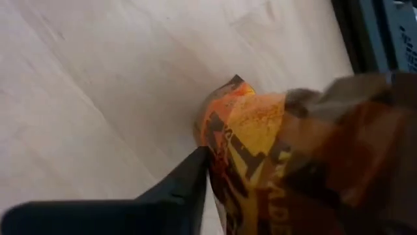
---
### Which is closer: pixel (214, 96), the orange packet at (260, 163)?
I'd say the orange packet at (260, 163).

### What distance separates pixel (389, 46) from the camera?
Pixel (389, 46) sits about 131 millimetres away.

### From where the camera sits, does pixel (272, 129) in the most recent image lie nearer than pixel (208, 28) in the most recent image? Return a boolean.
true

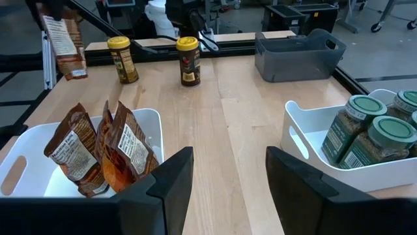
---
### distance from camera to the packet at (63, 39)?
It's roughly 359 millimetres from the lens.

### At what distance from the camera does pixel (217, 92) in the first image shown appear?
Around 129 millimetres.

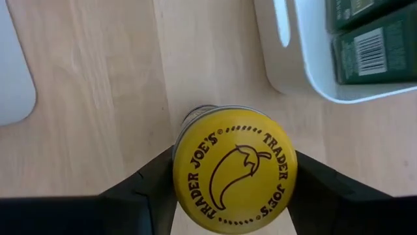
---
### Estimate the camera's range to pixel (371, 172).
204 millimetres.

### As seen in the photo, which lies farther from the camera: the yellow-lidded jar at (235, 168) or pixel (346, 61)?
Probably pixel (346, 61).

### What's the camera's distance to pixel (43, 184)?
I'd estimate 184 millimetres.

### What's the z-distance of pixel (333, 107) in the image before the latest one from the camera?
The depth is 361 millimetres.

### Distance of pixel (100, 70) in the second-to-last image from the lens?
601 millimetres.

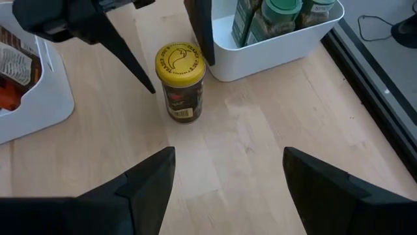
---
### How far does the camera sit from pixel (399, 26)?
Approximately 1561 millimetres.

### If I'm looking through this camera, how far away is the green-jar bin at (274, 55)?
It's 297 millimetres away.

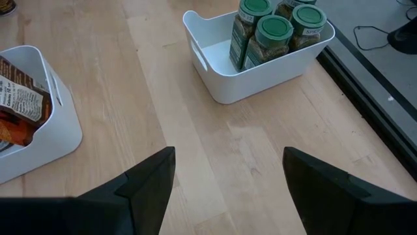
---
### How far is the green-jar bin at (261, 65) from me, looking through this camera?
Roughly 267 millimetres.

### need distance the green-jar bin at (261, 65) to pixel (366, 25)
The distance is about 2015 millimetres.

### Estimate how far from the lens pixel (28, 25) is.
407 millimetres, roughly.

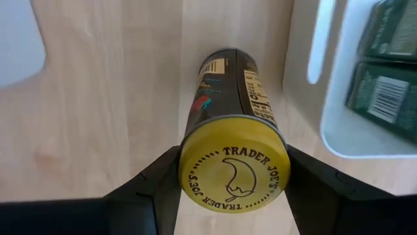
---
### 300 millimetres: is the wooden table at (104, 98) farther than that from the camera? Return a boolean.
false

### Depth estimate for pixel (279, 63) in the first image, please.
Depth: 137 millimetres.

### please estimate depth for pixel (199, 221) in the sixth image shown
That's 245 millimetres.

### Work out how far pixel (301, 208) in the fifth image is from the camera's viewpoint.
88 millimetres or so.

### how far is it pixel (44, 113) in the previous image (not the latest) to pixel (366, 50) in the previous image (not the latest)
Approximately 1988 millimetres.

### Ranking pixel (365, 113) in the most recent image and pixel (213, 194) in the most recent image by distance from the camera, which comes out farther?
I'd go with pixel (365, 113) in the most recent image.

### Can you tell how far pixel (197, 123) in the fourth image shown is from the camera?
Its depth is about 294 millimetres.

